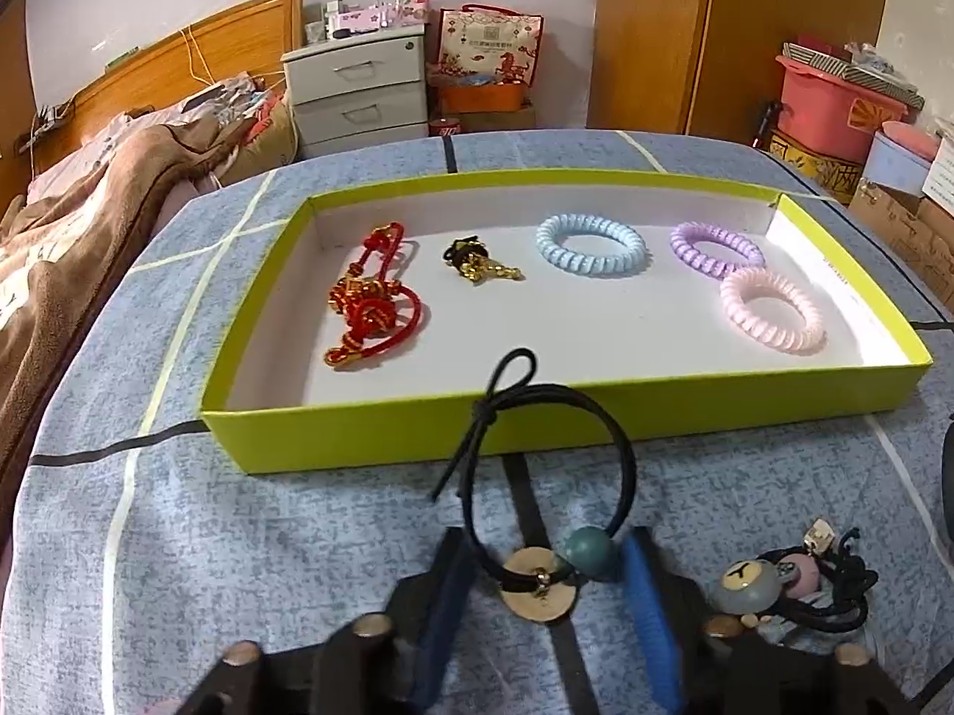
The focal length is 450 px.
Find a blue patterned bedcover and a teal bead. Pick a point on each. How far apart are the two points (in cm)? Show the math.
Blue patterned bedcover: pixel (169, 532), depth ≈ 11.4 cm
Teal bead: pixel (590, 548), depth ≈ 11.4 cm
Gap in the image plane ≈ 14.3 cm
Depth gap = 11.4 - 11.4 = 0.0 cm
Distance = sqrt(gap in the image plane^2 + depth gap^2) = sqrt(14.3^2 + 0.0^2) = 14.3 cm
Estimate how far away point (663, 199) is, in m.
0.227
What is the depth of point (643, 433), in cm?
14.3
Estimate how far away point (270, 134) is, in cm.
82.9
